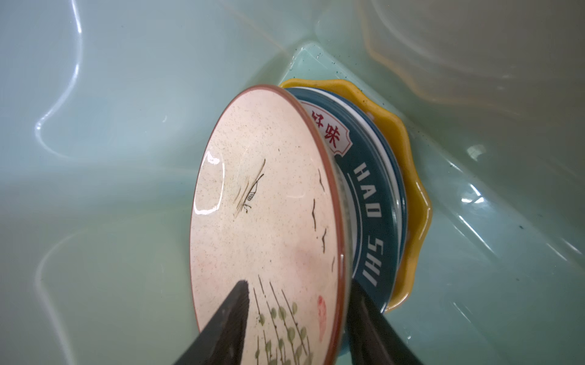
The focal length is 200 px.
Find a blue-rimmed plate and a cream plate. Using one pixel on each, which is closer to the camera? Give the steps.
Blue-rimmed plate: at (367, 202), depth ≈ 11.7 cm
Cream plate: at (263, 205), depth ≈ 14.4 cm
Depths: 11.7 < 14.4
Answer: blue-rimmed plate
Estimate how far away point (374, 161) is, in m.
0.117
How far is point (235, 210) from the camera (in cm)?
16.5
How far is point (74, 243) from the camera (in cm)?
15.4
